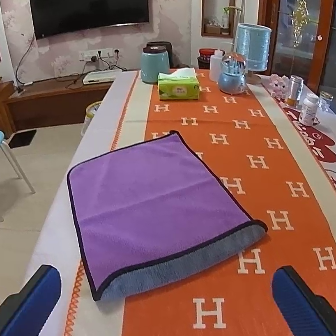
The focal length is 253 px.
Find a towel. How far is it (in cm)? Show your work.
Location: (153, 214)
Edges: (77, 238), (227, 189)
Size in pixels = √((227 - 77)² + (238 - 189)²) = 158 px
Physical size ≈ 29.6 cm
Depth = focal length · physical size / size in pixels = 253 · 29.6 / 158 = 47.4 cm
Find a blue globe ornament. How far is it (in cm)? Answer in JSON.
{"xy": [232, 76], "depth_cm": 80.1}
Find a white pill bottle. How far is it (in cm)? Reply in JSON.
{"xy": [309, 109], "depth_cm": 66.1}
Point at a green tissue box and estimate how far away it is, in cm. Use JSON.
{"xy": [178, 85], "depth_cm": 76.1}
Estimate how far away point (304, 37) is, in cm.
99.3
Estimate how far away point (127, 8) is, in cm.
173.4
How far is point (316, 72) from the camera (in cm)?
89.4
